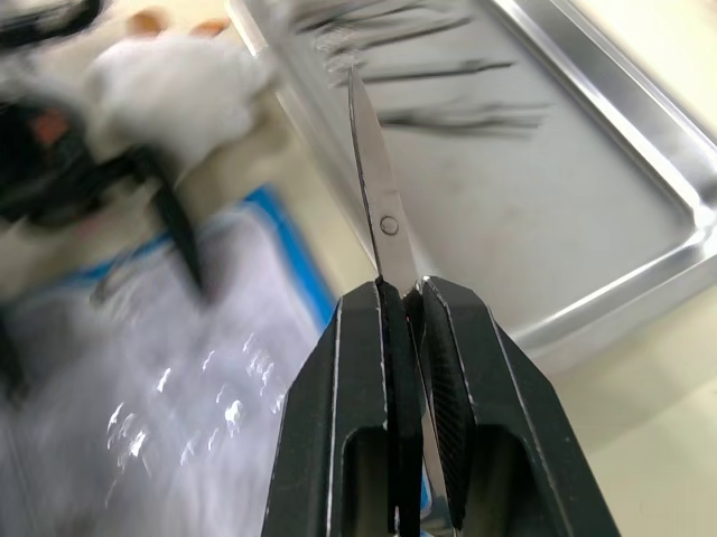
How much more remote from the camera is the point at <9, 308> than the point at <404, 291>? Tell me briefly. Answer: The gap is 10.7 cm.
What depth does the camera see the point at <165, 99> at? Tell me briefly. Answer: The camera is 20.9 cm from the point at <165, 99>.
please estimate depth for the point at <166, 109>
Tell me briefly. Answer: Roughly 21.0 cm from the viewpoint.
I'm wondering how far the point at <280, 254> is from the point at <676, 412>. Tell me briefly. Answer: 19.7 cm
